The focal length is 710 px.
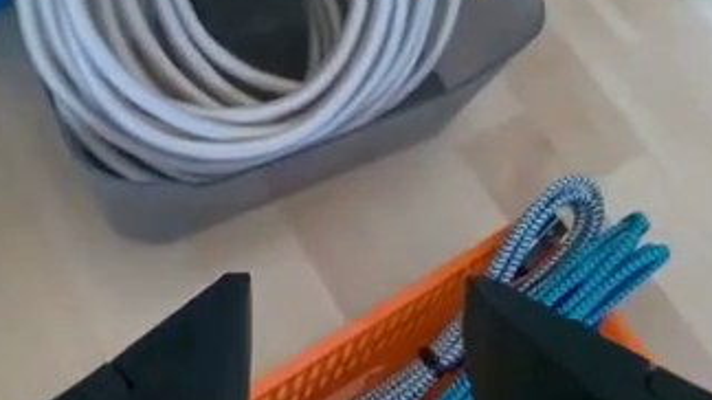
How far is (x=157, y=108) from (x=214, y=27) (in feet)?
0.43

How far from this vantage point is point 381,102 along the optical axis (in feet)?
0.93

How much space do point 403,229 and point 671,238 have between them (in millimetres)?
136

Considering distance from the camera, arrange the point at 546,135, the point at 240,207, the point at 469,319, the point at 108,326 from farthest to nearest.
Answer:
the point at 546,135
the point at 240,207
the point at 108,326
the point at 469,319

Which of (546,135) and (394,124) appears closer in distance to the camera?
(394,124)

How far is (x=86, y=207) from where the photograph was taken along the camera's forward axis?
11.85 inches

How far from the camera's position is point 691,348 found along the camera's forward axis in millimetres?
341

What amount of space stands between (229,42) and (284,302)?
13.2cm

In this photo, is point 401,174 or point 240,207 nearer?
point 240,207

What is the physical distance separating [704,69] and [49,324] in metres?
0.36

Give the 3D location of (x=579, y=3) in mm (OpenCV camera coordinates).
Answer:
(125, -111, 413)

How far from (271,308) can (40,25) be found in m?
0.15

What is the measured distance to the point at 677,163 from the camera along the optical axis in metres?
0.38

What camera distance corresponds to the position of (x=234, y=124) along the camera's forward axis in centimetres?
25.1

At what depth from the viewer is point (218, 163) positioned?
0.828 ft

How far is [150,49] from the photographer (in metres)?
0.24

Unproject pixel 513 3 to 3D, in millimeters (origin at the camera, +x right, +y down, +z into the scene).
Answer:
(71, -90, 330)

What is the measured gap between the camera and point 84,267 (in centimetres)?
29.1

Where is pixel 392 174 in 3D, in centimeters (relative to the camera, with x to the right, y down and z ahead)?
(1.6, -1.2, 34.2)

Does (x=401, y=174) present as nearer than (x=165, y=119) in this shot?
No

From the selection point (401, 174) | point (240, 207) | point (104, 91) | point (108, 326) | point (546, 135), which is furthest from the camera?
point (546, 135)

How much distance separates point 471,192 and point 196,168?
0.15 m

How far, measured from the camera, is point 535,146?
0.37 m
